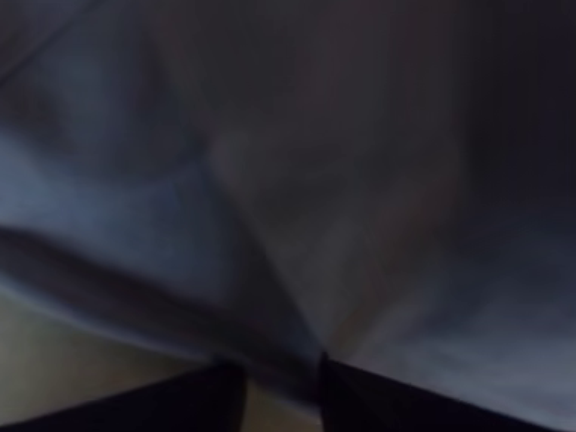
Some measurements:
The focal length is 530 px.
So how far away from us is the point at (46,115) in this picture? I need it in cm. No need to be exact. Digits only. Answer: 8
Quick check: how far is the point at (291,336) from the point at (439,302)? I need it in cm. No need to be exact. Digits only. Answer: 3
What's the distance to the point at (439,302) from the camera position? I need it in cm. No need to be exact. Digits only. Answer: 11
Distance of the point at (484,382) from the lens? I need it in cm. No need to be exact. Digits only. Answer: 13
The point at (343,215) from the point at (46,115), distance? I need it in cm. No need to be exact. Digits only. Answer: 6
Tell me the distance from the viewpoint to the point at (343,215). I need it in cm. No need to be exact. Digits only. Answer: 10
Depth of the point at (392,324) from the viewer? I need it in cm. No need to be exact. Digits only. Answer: 11
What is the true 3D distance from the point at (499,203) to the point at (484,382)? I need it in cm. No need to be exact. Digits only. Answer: 5
